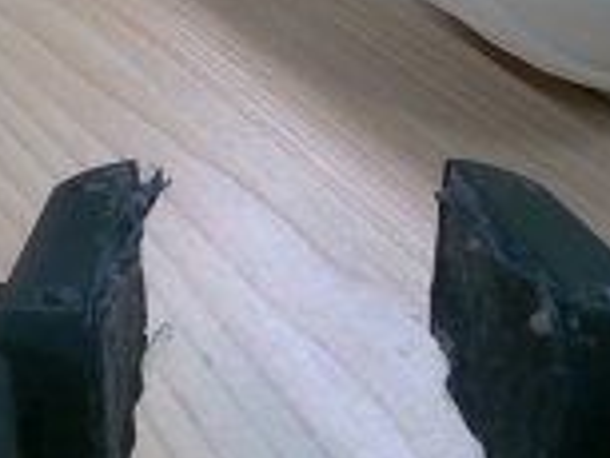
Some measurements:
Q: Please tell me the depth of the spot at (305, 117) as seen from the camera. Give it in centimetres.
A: About 19.9 centimetres.
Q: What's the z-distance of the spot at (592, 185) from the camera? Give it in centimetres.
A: About 18.3 centimetres.
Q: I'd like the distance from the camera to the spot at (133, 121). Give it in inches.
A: About 8.0 inches.
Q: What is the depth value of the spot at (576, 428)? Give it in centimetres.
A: About 8.1 centimetres.
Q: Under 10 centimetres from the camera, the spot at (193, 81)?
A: No.
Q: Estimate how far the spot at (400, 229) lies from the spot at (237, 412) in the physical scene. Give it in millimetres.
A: About 51 millimetres.
